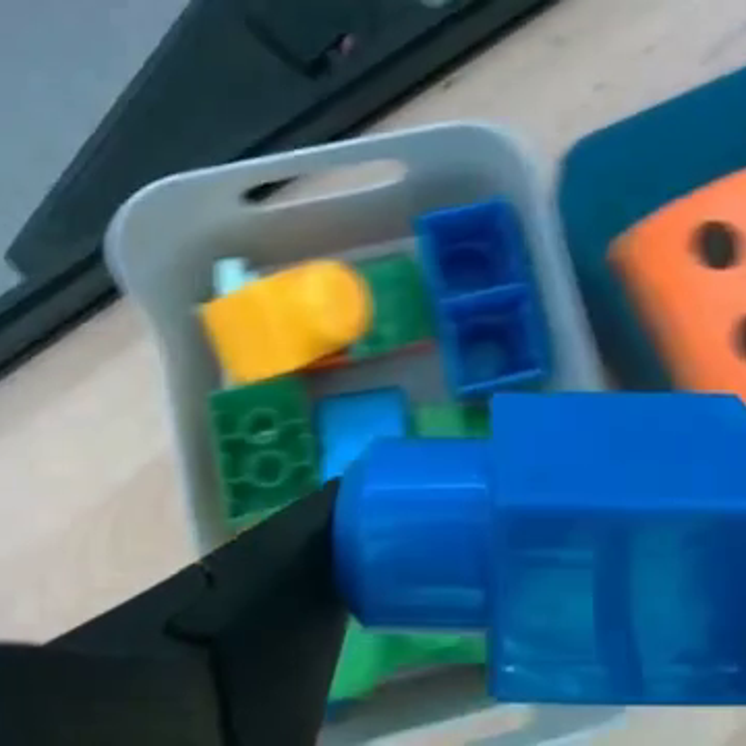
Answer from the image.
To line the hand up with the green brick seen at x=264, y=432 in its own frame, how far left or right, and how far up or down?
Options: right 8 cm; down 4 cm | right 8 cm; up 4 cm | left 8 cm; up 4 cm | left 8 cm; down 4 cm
left 8 cm; down 4 cm
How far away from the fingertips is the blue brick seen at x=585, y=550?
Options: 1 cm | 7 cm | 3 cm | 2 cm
3 cm
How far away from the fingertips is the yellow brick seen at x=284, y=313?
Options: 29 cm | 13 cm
13 cm
